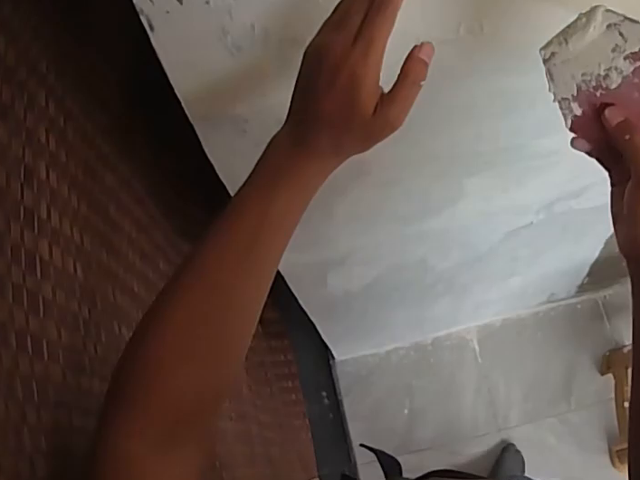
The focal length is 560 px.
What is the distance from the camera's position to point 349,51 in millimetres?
363

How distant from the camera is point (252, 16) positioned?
0.471 meters

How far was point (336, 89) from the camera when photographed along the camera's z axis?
0.375 m

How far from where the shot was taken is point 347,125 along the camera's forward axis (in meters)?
0.384

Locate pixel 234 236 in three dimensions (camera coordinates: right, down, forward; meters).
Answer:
(-0.058, -0.002, 0.369)

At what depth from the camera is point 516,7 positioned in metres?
0.485

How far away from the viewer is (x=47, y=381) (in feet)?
1.147

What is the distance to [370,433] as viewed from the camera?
146.1 centimetres

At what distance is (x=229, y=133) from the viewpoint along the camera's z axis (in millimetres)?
619

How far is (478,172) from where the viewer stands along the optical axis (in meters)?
0.778

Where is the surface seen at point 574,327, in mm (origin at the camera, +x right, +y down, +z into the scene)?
(737, 258, 1491)
